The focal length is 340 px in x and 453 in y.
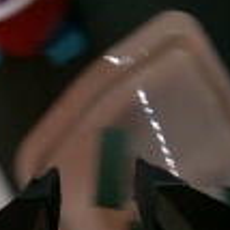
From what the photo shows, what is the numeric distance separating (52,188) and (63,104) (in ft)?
0.379

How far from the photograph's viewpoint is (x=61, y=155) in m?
0.238

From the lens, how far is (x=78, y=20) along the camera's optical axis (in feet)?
0.816

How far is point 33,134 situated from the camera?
0.232 m

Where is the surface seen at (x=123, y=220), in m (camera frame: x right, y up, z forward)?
(0.006, -0.055, 0.233)

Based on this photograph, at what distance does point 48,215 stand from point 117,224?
0.399ft

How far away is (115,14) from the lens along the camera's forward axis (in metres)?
0.249

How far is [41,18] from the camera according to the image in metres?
0.215

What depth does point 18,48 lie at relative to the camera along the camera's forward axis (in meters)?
0.229

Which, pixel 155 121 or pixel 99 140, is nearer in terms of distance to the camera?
pixel 99 140

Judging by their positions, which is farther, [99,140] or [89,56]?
[89,56]

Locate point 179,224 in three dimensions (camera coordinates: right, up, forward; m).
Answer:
(0.019, -0.024, 0.099)

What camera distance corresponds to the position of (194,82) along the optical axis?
0.243 metres

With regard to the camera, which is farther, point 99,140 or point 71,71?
point 71,71

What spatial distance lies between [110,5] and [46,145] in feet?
0.293

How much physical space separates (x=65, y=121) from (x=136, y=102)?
0.051 meters

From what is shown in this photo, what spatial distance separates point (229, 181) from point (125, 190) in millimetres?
71

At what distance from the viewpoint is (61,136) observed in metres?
0.239

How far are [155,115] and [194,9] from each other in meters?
0.063

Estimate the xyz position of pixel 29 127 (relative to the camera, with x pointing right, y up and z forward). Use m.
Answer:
(-0.063, -0.007, 0.239)

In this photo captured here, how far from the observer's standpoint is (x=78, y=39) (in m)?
0.247
